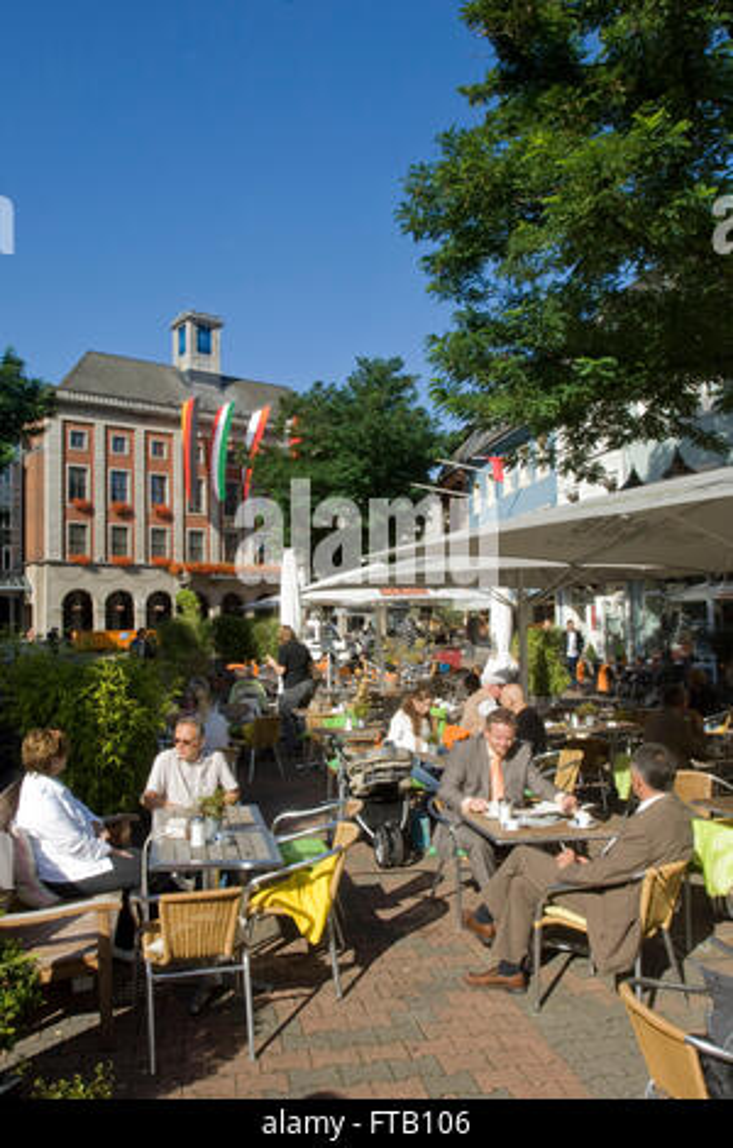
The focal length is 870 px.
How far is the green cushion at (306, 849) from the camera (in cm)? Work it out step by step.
Endpoints: (281, 854), (327, 846)
True size ≈ 29.8 cm
Size in pixels = sqrt((327 - 281)^2 + (854 - 846)^2) = 47 px
Depth = focal length * true size / size in pixels = 870 * 29.8 / 47 = 551.6 cm
